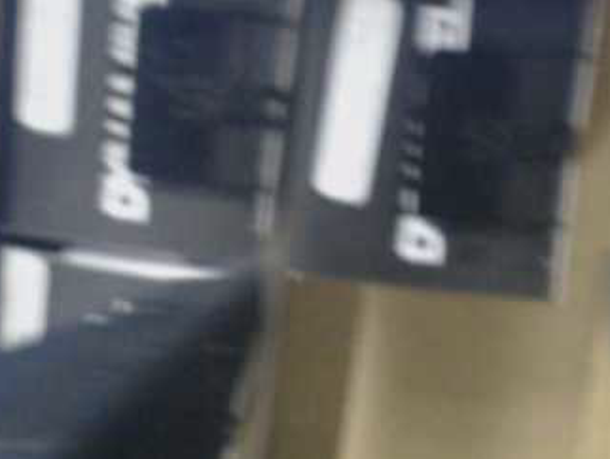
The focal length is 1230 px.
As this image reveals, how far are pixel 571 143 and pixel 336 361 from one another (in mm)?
94

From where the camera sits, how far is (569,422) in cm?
27.8

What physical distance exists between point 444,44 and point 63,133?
0.067 meters

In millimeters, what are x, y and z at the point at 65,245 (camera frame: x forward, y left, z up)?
(221, 42, -3)

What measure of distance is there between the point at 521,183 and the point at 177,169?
59 millimetres

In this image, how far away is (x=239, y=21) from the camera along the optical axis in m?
0.207

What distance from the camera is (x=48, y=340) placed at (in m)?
0.115

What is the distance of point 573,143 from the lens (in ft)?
0.680

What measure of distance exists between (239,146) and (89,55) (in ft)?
0.096

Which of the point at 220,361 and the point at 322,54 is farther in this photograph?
the point at 322,54

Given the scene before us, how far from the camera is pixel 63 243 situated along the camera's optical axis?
0.221 metres

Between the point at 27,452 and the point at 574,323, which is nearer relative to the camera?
the point at 27,452

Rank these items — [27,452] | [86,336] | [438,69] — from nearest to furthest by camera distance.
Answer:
[27,452] → [86,336] → [438,69]

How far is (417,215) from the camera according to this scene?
0.212m

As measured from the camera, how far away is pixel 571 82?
0.668 feet

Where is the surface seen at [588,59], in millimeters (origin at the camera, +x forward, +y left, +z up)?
(203, -47, 28)

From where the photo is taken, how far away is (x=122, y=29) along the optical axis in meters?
0.210

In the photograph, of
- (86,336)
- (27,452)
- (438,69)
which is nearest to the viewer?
(27,452)

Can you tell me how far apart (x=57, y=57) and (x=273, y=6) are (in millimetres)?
38

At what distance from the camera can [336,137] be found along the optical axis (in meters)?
0.210

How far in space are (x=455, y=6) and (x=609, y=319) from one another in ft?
0.324

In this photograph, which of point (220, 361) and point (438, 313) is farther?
point (438, 313)

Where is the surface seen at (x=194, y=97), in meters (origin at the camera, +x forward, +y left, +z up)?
(0.212, 0.019, 0.022)
